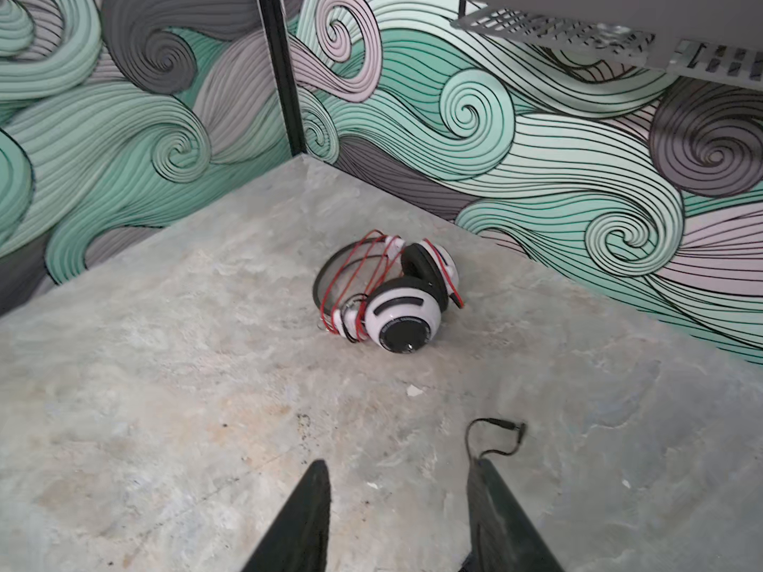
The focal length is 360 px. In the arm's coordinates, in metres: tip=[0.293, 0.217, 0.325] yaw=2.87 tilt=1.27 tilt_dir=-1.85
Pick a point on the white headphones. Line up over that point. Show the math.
White headphones: pixel (392, 315)
Where the gripper would land: below the picture
Gap right in the picture ≈ 0.002 m
Gap up in the picture ≈ 0.247 m
Picture right, in the arm's axes = (cos(yaw), sin(yaw)) = (cos(2.87), sin(2.87)) = (-0.963, 0.268)
Picture up, in the arm's axes = (-sin(yaw), cos(yaw)) = (-0.268, -0.963)
Move = gap right · picture right + gap up · picture up = 0.002 · (-0.963, 0.268) + 0.247 · (-0.268, -0.963) = (-0.068, -0.237) m
Goal = tip + move = (0.293, 0.217) + (-0.068, -0.237) = (0.225, -0.020) m
Length of the move = √((-0.068)² + (-0.237)²) = 0.247 m
Lined up before moving (within 0.02 m)? 0.247 ≥ 0.02, so no
